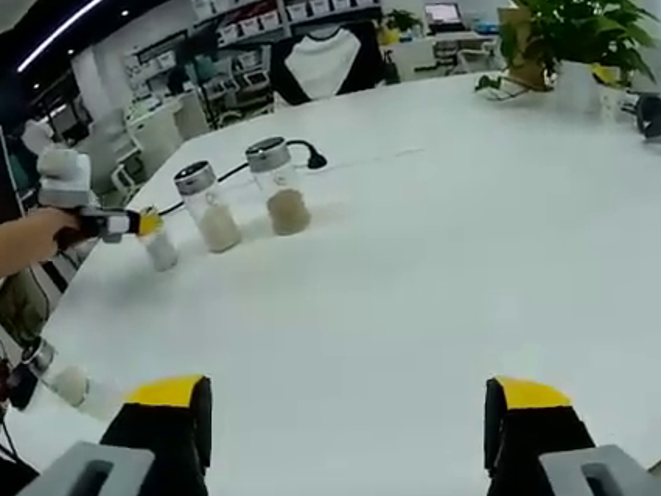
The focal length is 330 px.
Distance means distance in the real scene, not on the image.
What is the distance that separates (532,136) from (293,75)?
950 mm

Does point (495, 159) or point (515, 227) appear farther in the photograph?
point (495, 159)

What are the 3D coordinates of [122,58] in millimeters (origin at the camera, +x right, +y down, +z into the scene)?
(-3655, -3201, 4092)

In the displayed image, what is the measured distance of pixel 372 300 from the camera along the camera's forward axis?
1.034 ft

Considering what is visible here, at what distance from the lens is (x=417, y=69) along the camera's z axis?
3655 millimetres

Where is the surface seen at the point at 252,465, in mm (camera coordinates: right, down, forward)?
(-62, 169, 209)

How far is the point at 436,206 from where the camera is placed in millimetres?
412

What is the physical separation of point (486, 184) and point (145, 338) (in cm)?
49.9

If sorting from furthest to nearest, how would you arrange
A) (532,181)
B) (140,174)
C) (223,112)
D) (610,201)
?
1. (223,112)
2. (140,174)
3. (532,181)
4. (610,201)

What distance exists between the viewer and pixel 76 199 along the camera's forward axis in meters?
0.296

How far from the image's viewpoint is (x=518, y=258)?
30.1cm

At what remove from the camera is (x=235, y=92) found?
164.74 inches

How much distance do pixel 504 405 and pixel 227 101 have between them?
5.021 m

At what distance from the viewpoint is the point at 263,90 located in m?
4.045

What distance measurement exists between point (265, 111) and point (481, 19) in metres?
2.960

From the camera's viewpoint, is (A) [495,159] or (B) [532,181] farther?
(A) [495,159]

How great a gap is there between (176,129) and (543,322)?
3.720m

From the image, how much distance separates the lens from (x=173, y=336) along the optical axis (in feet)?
1.117

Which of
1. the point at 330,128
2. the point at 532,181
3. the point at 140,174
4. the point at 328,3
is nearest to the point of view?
the point at 532,181

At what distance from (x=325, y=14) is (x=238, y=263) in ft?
15.690

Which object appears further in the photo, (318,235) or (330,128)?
(330,128)

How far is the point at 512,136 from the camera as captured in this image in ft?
1.714

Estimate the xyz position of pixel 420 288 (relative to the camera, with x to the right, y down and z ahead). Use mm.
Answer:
(88, 40, 311)
